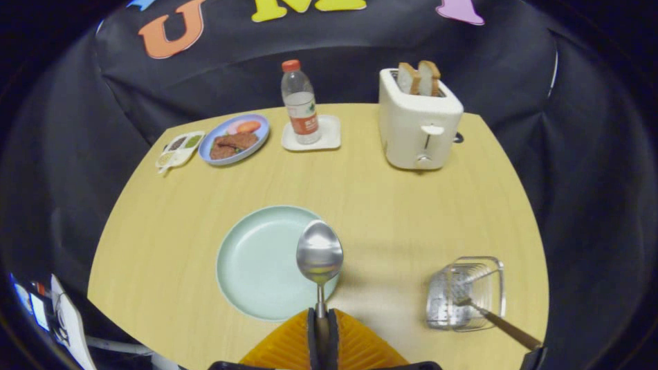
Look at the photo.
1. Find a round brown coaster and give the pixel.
I can't tell, because I don't see any round brown coaster.
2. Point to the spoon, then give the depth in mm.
column 320, row 255, 149 millimetres
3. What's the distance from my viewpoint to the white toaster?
From the lens, the white toaster is about 333 millimetres away.
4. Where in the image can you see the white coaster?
column 328, row 137
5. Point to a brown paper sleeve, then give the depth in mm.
I can't answer that: there isn't a brown paper sleeve in the photo.
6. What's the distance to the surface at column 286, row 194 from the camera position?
Along the camera's viewing axis, the surface at column 286, row 194 is 433 millimetres out.
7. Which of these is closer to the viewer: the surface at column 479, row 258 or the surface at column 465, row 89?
Between the surface at column 479, row 258 and the surface at column 465, row 89, the one that comes first in depth is the surface at column 479, row 258.
